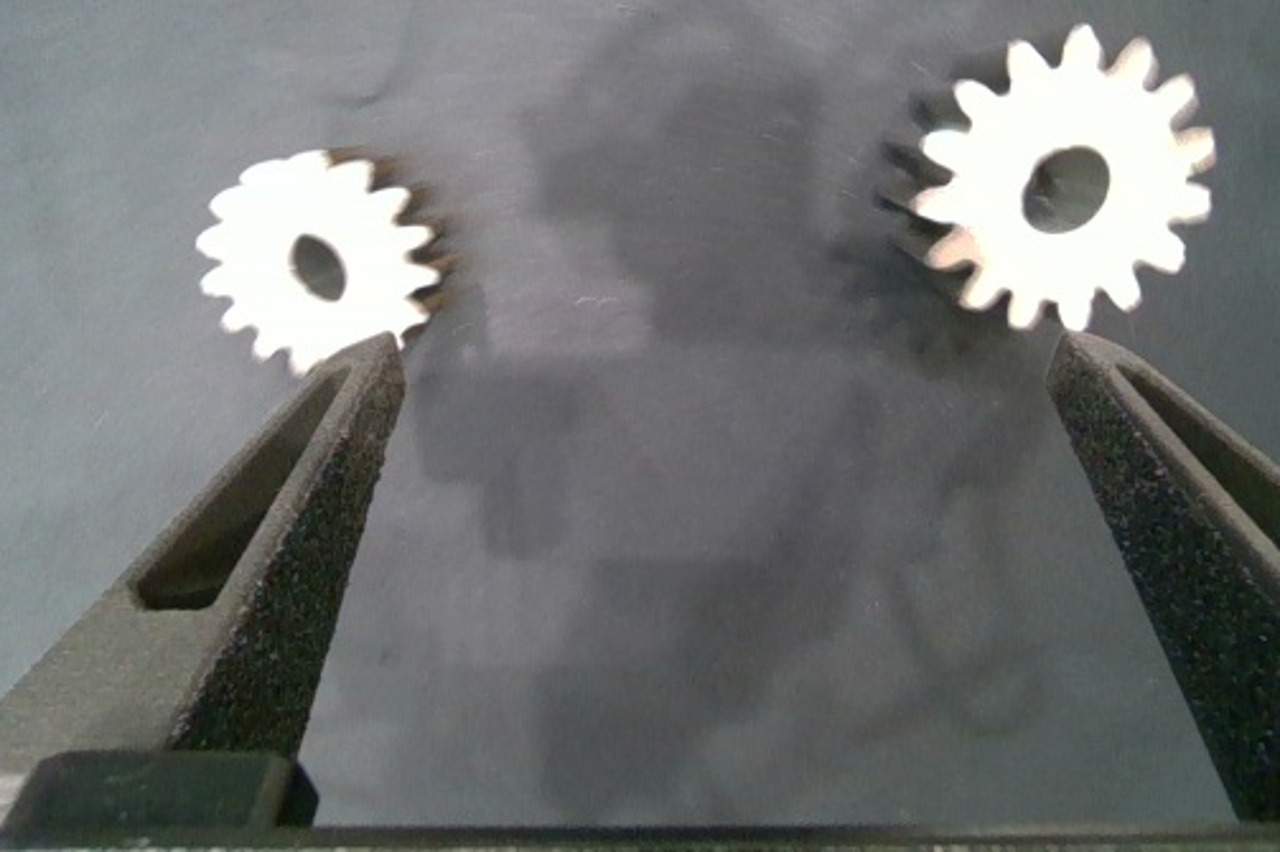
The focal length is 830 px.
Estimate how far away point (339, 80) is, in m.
0.17
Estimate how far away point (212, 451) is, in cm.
19.5
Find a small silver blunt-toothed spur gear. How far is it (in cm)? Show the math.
Pixel: (1082, 113)
Endpoints: (1056, 310), (1068, 33)
Span in pixels = sqrt((1068 - 1056)^2 + (310 - 33)^2) = 277 px
Physical span: about 4.6 cm
Depth = focal length * physical span / span in pixels = 830 * 4.6 / 277 = 13.8 cm
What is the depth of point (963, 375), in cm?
18.1
